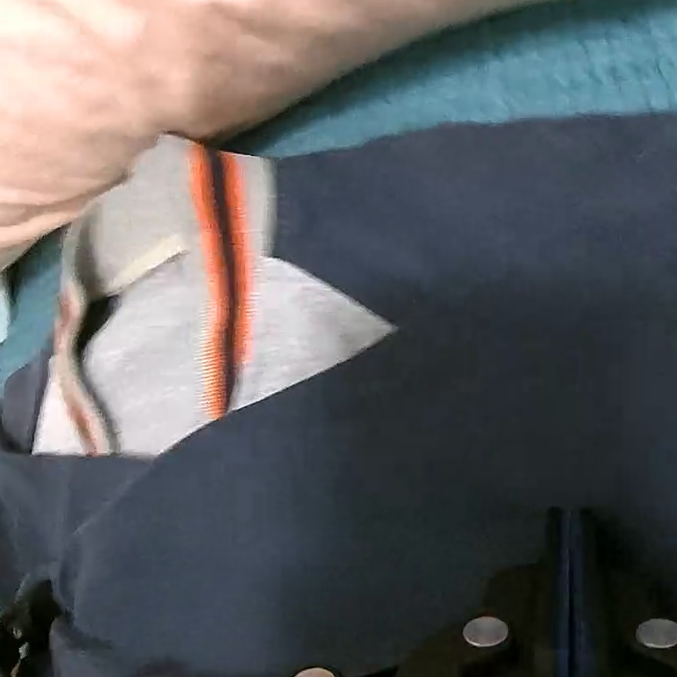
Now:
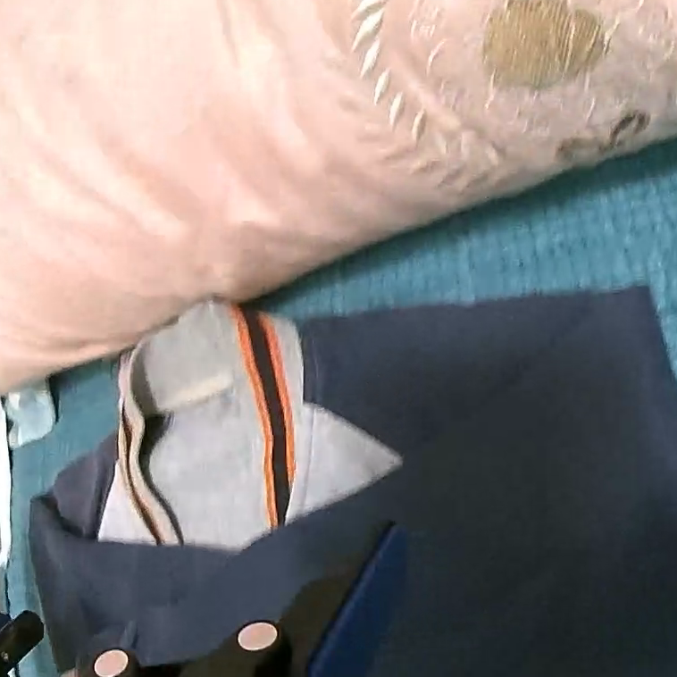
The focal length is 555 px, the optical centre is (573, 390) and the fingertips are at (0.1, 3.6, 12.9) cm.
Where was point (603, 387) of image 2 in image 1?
out of view
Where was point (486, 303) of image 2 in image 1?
[525, 120]
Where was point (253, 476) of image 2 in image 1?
[196, 358]
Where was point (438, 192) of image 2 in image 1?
out of view
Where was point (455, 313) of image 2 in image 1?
[480, 133]
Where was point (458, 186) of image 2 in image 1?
out of view
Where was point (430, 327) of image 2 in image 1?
[444, 154]
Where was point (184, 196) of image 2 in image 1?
out of view
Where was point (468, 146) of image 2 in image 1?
out of view
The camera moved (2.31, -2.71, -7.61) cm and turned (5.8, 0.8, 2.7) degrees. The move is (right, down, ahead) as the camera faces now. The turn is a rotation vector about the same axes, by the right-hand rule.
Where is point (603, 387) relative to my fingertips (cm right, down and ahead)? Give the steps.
In image 1: out of view, so can't triangulate
Depth ~ 20.0 cm
Right of the camera = (x - centre x) * depth / focal length = (603 - 573) * 20.0 / 555 = 1.1 cm
Down from the camera = (y - centre y) * depth / focal length = (387 - 390) * 20.0 / 555 = -0.1 cm
Offset = (right, down, depth) - fingertips = (1.1, -0.1, 20.0) - (0.1, 3.6, 12.9) = (1.0, -3.7, 7.1) cm
Would the fingertips close on that exact spot? no
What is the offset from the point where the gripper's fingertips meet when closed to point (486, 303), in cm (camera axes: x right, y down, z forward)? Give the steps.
In image 1: (525, 120)
Lens distortion: too large to triangulate
Depth ~ 21.7 cm
Right of the camera = (x - centre x) * depth / focal length = (486 - 573) * 21.7 / 555 = -3.4 cm
Down from the camera = (y - centre y) * depth / focal length = (303 - 390) * 21.7 / 555 = -3.4 cm
Offset = (right, down, depth) - fingertips = (-3.4, -3.4, 21.7) - (0.1, 3.6, 12.9) = (-3.5, -7.0, 8.8) cm
Would the fingertips close on that exact spot? no
